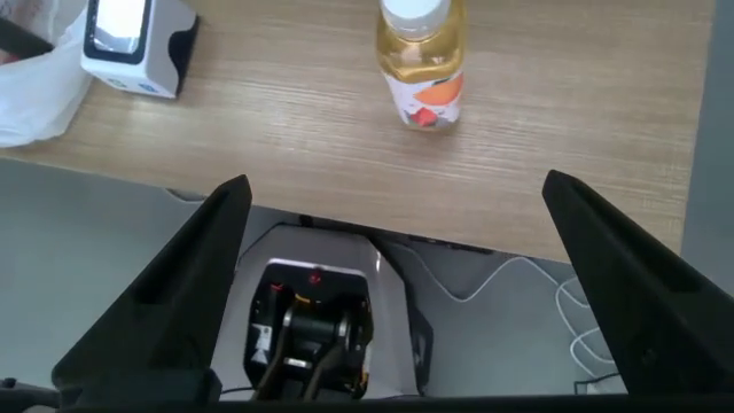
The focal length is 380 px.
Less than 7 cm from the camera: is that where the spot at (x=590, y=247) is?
No

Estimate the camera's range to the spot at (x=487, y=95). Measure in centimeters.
Approximately 37.7 cm

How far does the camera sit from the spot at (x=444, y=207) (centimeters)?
Approximately 37.5 cm

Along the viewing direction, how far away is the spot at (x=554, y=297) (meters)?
Approximately 1.038 m

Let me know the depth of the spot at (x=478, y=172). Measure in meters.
Approximately 0.371 m

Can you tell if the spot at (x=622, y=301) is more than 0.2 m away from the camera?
No

